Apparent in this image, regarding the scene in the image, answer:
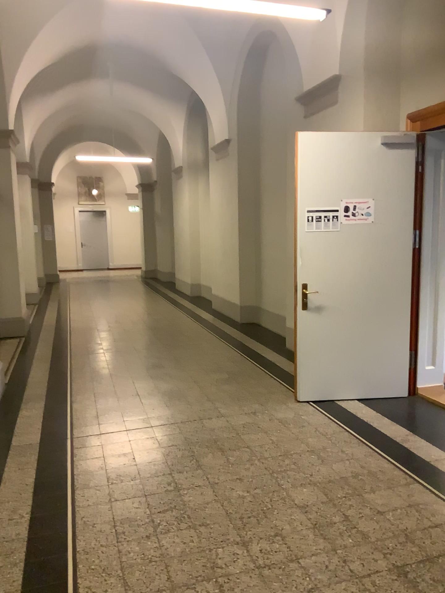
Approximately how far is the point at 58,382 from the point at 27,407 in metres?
0.68

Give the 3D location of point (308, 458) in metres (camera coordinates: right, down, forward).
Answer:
(0.58, 1.14, 3.31)

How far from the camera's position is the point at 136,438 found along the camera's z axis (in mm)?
3691

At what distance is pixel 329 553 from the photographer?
237 cm

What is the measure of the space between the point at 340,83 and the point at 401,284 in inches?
81.7

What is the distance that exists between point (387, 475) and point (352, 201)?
225 cm

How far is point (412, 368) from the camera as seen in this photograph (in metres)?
4.51

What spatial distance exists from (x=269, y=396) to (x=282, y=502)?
180cm

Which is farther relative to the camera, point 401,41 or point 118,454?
point 401,41

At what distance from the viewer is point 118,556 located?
7.80 feet

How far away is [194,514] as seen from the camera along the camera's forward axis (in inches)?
106

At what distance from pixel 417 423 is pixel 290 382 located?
4.46ft

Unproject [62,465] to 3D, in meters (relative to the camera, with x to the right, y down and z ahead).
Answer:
(-1.06, 1.17, 3.27)

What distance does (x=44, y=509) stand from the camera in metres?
2.76

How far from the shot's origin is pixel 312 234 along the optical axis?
425 centimetres

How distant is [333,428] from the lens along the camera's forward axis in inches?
149

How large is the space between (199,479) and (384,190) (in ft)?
9.30

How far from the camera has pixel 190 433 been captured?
3.77 m

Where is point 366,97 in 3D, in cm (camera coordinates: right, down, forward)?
(135, -180, 459)

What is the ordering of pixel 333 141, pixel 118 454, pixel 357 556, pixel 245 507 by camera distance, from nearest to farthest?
pixel 357 556, pixel 245 507, pixel 118 454, pixel 333 141

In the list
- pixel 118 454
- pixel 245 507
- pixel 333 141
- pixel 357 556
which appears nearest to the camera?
pixel 357 556

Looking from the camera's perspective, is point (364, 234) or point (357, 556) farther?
point (364, 234)

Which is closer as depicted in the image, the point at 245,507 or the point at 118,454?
the point at 245,507
